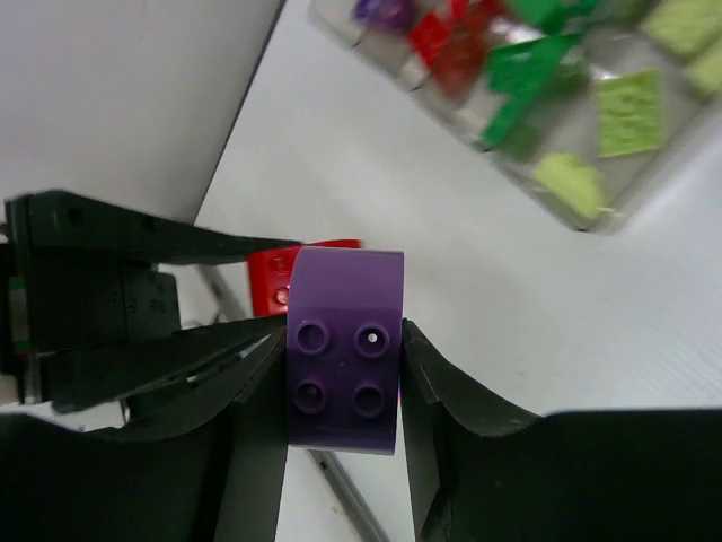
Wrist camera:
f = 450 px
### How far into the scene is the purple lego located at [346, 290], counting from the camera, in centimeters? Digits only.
12.5

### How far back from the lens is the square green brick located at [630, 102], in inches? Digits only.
10.5

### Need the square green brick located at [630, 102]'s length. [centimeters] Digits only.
4.9

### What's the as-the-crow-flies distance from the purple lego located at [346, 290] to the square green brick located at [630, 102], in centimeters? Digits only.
24.3

